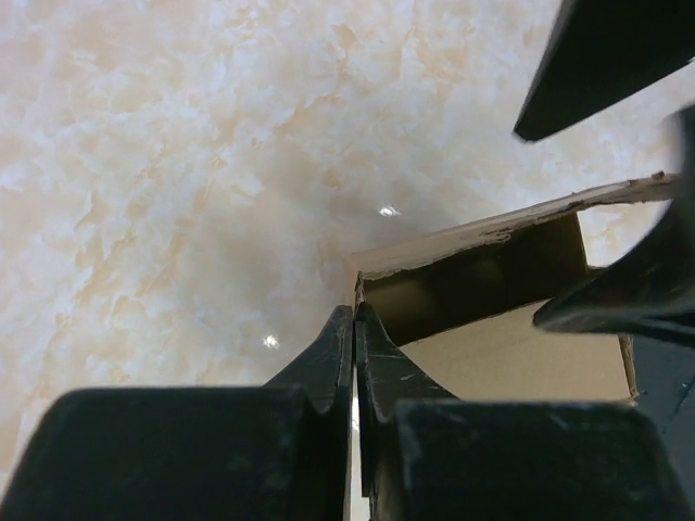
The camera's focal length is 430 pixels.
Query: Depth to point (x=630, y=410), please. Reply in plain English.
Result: I'd estimate 3.3cm.
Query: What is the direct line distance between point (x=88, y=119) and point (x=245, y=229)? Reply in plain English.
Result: That's roughly 12.7cm.
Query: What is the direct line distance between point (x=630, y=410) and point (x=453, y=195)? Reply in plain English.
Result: It's about 28.3cm.
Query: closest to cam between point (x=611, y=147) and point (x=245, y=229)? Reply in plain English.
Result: It's point (x=245, y=229).
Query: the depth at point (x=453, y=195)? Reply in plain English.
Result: 30.5cm from the camera.
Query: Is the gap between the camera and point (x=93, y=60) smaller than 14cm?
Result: nope
